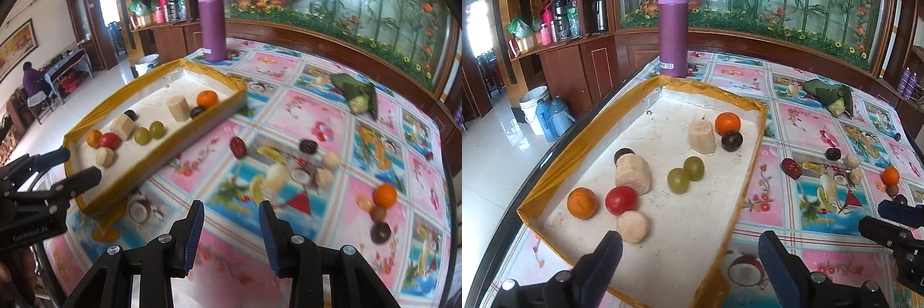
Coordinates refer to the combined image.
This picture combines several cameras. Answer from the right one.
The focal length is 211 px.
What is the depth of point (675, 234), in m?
0.19
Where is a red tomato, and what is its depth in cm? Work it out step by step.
Location: (621, 200)
Endpoints: (605, 205), (638, 194)
Apparent size = √((638 - 605)² + (205 - 194)²) = 35 px
Real size ≈ 3.4 cm
Distance from the camera = focal length × real size / apparent size = 211 × 3.4 / 35 = 20.5 cm
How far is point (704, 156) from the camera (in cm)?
26.2
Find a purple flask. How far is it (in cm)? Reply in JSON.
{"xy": [672, 30], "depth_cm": 34.7}
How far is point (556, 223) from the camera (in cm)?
19.1
